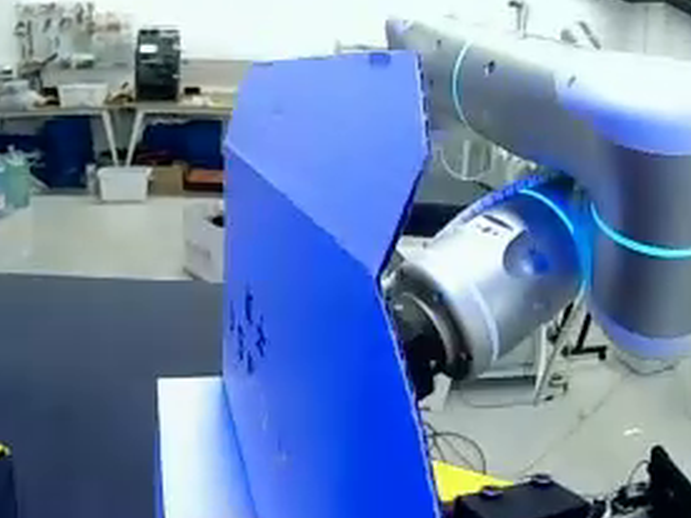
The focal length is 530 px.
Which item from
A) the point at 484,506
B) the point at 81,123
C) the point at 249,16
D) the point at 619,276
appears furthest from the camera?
the point at 249,16

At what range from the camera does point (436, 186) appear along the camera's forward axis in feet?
5.392

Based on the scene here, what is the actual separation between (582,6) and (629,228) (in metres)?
6.032

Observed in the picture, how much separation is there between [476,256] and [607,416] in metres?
1.954

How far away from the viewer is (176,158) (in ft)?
14.068

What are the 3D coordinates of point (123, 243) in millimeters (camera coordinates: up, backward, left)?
(95, -2995, 1330)

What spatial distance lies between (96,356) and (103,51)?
15.231 feet

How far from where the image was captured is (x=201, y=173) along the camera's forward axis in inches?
165.42

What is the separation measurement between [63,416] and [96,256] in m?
2.621

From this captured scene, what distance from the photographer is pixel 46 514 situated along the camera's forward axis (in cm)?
32.2

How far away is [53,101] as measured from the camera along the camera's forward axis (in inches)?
152.89

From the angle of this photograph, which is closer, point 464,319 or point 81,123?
point 464,319

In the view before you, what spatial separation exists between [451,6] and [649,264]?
5.183 metres

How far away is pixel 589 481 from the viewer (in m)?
1.539

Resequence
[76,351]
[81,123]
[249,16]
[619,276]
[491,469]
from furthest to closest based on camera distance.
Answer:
[249,16]
[81,123]
[491,469]
[76,351]
[619,276]

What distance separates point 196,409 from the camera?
25.9 cm

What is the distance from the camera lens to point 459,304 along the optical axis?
330 mm

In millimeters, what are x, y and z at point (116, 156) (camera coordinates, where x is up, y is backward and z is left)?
(888, -4099, 1898)

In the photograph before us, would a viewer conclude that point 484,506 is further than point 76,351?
No

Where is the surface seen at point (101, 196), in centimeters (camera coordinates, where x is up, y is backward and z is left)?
(51.2, -384.9, 191.3)

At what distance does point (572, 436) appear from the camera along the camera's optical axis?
1765 mm

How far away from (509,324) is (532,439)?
5.293 ft

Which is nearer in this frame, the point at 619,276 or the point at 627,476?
the point at 619,276
